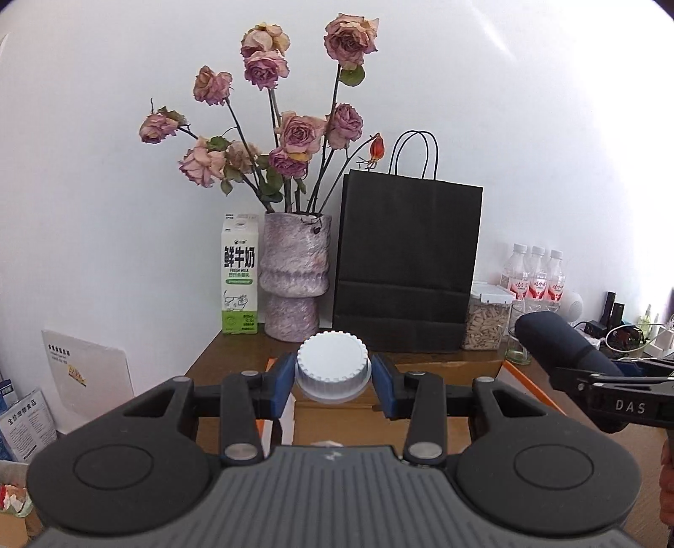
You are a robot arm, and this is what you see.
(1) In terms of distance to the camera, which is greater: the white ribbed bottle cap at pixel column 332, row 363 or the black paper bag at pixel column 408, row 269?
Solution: the black paper bag
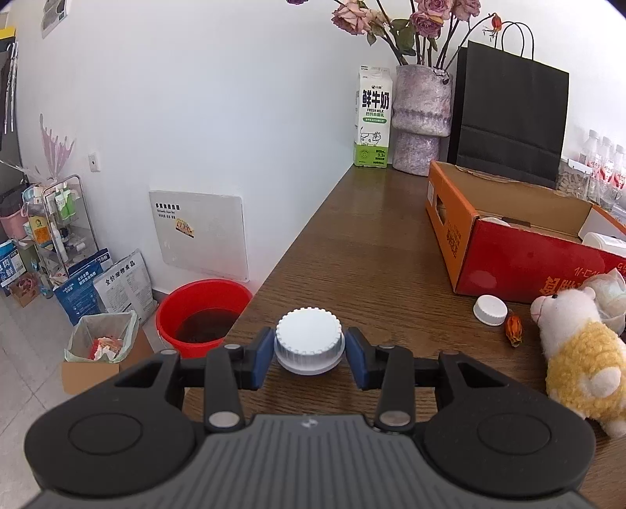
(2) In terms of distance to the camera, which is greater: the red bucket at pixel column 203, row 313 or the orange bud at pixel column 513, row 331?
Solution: the red bucket
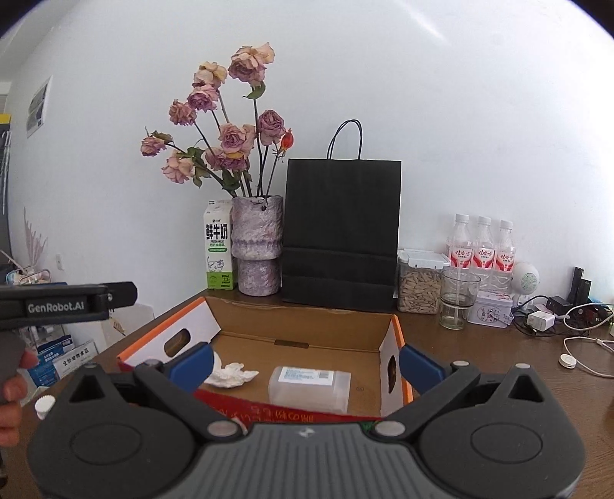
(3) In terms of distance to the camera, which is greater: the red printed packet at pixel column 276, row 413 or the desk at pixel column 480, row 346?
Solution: the desk
